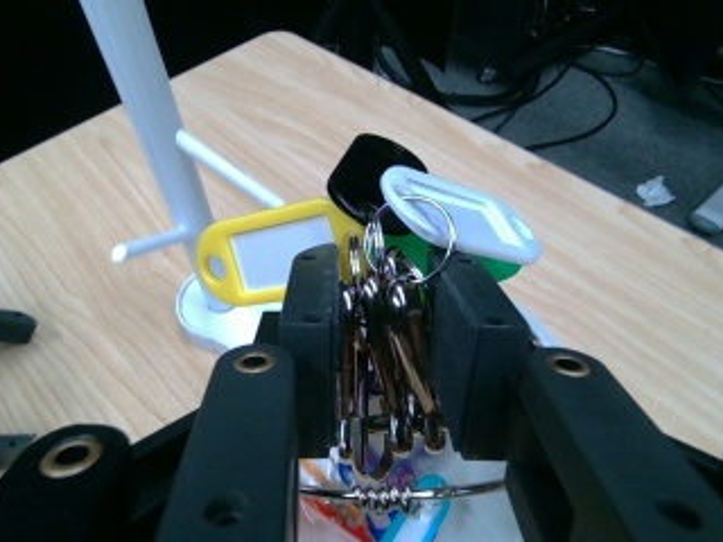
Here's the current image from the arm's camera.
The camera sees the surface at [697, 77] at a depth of 127.3 cm.
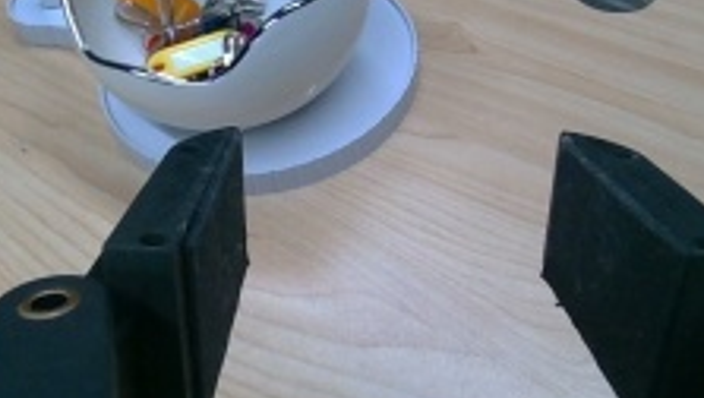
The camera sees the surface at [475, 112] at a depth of 34.4 cm.
